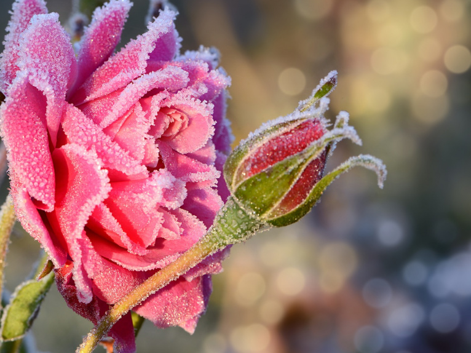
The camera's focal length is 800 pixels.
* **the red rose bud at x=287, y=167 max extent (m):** 0.034
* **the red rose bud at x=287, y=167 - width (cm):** 1.9
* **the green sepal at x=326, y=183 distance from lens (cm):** 16.0
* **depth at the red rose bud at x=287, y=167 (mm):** 160
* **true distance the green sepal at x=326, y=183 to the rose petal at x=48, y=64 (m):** 0.061
